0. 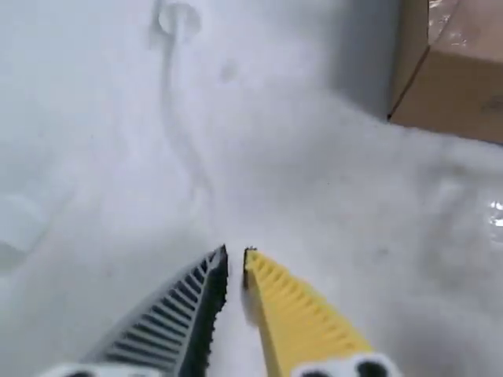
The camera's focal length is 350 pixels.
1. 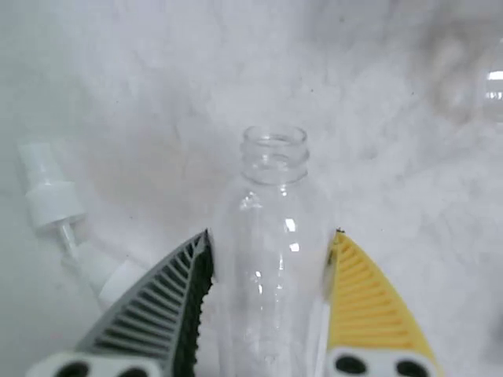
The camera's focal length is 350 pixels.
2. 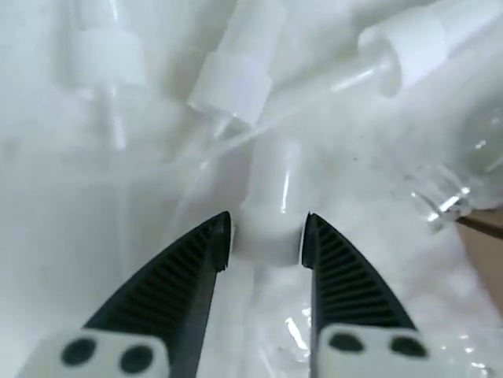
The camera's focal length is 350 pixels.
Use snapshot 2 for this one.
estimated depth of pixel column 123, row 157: 13 centimeters
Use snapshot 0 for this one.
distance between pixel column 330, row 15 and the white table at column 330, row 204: 13 centimeters
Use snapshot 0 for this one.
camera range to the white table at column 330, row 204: 18 centimeters
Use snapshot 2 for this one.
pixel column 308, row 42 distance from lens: 13 centimeters
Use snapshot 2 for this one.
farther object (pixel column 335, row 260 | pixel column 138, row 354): pixel column 335, row 260
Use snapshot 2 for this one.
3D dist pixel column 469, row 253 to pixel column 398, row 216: 3 centimeters
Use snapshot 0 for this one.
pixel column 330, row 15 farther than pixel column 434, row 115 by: 4 centimeters
